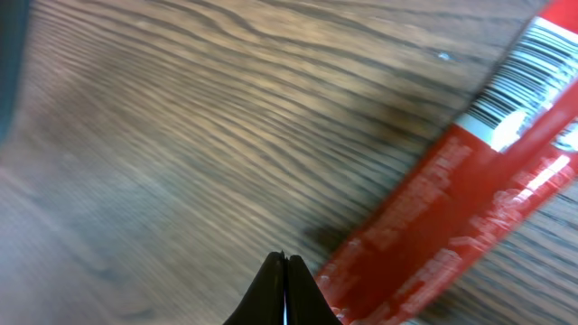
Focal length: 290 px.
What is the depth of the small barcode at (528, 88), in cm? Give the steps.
Actual span ≈ 1.5 cm
Edge pixels: (500, 66), (550, 105)
Span in the image = √((550 - 500)² + (105 - 66)²) = 63 px
Depth = focal length × actual span / span in the image = 290 × 1.5 / 63 = 6.9 cm
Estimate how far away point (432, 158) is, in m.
0.09
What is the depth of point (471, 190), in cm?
7.8
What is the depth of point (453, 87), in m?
0.09
